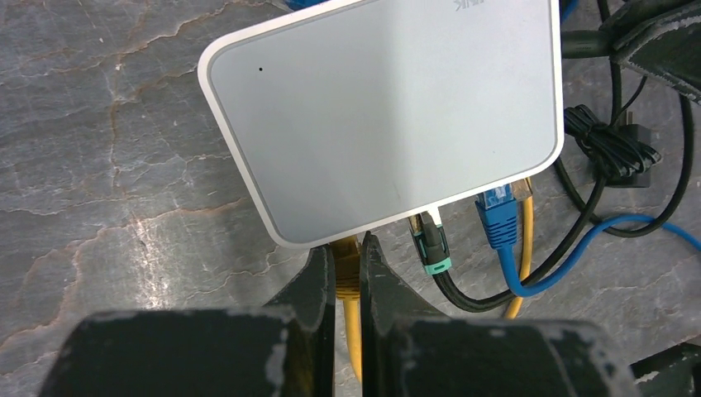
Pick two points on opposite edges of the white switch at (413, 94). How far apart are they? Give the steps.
Actual span ~ 10.0 cm
Edges: (231, 152), (560, 49)
Apparent span = sqrt((560 - 231)**2 + (152 - 49)**2) = 345 px
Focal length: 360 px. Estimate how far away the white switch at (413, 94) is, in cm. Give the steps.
Distance from the camera = focal length * actual span / apparent span = 360 * 10.0 / 345 = 10.4 cm
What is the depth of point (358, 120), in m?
0.104
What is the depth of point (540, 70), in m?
0.103
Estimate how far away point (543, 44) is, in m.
0.100
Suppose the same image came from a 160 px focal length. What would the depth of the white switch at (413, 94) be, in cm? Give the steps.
Distance from the camera = focal length * actual span / apparent span = 160 * 10.0 / 345 = 4.6 cm
